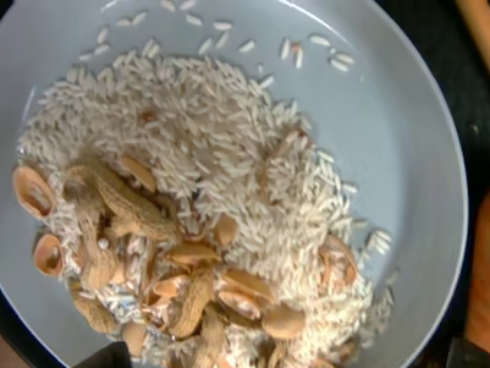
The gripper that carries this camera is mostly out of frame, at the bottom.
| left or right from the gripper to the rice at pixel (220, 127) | Left. |
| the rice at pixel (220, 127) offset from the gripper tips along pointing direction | 7.2 cm. |
